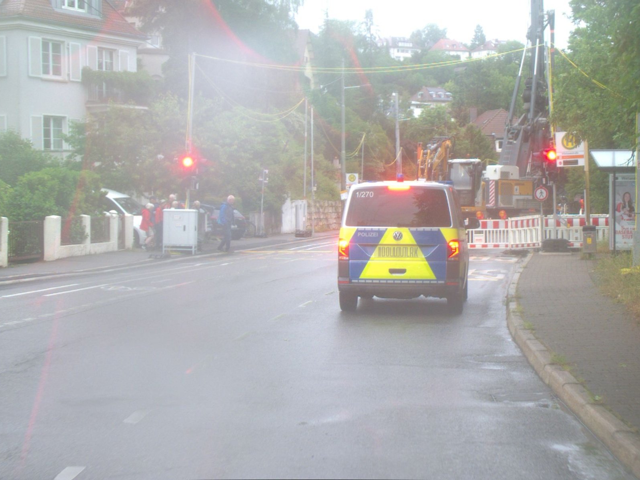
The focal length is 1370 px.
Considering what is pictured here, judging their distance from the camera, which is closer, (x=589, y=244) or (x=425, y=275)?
(x=425, y=275)

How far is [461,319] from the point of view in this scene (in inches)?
767

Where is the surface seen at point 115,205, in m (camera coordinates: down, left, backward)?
(-1.01, 6.04, -40.45)

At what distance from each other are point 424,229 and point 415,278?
2.30ft

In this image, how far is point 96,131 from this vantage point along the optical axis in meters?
48.2

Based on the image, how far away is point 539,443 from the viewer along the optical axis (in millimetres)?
9171

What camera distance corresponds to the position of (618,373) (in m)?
11.7

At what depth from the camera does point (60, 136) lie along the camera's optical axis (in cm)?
5499

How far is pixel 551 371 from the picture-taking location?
1257cm

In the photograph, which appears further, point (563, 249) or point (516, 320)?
point (563, 249)

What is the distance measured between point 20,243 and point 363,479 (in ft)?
84.9

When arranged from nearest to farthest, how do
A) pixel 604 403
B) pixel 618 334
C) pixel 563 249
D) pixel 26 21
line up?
pixel 604 403
pixel 618 334
pixel 563 249
pixel 26 21

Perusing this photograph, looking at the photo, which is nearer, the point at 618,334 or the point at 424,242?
the point at 618,334

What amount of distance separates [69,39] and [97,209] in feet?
59.1

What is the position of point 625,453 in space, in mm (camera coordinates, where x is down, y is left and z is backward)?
(1298, -1874, -8443)

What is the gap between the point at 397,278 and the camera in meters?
19.6

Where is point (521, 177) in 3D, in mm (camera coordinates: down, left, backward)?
(-3193, -10227, -69930)

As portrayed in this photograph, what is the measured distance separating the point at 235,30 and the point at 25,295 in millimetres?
41973

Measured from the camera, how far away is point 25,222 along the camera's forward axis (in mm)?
35813

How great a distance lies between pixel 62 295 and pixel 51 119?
3230cm

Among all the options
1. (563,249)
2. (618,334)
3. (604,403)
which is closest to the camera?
(604,403)

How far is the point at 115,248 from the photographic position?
3943 centimetres

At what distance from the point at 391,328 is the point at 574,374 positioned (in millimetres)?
6060
